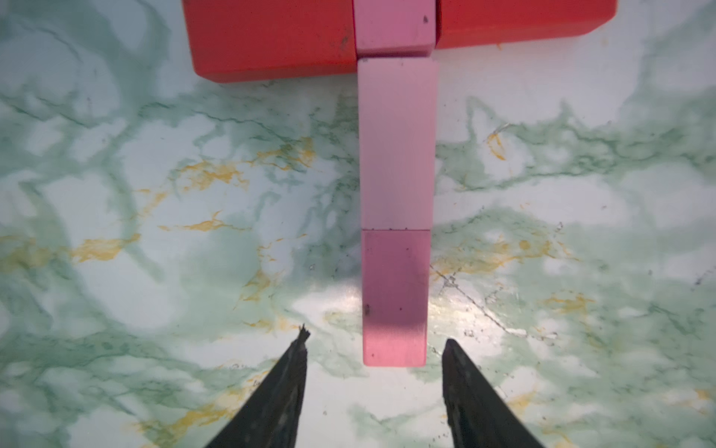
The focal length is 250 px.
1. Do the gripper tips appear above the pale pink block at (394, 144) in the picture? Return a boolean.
False.
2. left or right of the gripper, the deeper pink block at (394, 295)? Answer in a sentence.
With the gripper as reference, the deeper pink block at (394, 295) sits to the right.
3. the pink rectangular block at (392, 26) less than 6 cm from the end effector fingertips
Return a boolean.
False
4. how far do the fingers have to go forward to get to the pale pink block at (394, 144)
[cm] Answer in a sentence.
Looking down the gripper's axis, the fingertips are behind the pale pink block at (394, 144) by 3.4 cm.
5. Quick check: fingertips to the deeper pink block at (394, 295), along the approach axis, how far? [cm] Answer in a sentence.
Counting only the direction the gripper points, the deeper pink block at (394, 295) is ahead of the jaw tips by 1.7 cm.
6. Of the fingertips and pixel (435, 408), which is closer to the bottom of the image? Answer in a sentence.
Pixel (435, 408) is closer to the bottom edge than the fingertips.
